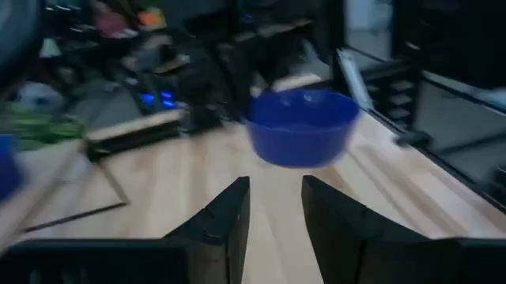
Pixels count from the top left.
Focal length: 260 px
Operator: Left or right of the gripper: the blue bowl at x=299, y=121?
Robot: right
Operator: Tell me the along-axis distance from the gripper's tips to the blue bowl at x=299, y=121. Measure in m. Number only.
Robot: 0.176
